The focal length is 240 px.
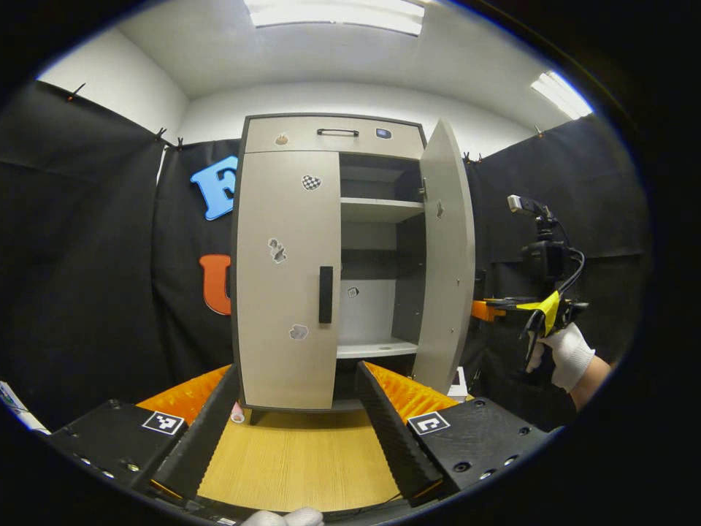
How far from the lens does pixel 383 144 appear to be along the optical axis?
56.4 cm

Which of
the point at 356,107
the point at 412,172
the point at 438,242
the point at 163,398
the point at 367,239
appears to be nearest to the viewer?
the point at 163,398

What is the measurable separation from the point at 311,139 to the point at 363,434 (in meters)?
1.028

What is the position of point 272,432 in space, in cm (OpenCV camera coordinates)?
(-21.8, 63.4, 54.3)

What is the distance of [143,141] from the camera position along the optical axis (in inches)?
22.92

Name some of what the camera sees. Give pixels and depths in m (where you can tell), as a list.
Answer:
- dark vertical handle (326,295): 0.527 m
- wooden table (299,467)
- shoe cabinet (285,277): 0.520 m
- shelves (381,210): 0.629 m

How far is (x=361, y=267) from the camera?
0.848 m

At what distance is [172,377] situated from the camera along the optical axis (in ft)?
2.785

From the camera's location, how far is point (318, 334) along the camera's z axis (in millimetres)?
542

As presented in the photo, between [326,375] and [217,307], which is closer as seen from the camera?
[326,375]

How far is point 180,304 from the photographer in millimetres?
867

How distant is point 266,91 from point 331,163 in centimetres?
159.0

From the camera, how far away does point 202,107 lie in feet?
3.935

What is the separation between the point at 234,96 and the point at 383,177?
1.652 metres

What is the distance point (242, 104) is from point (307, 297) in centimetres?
180.6

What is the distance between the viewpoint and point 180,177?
2.804ft

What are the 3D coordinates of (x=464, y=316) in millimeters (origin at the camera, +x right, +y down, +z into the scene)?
(207, 105, 374)

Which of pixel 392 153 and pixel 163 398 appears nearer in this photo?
pixel 163 398
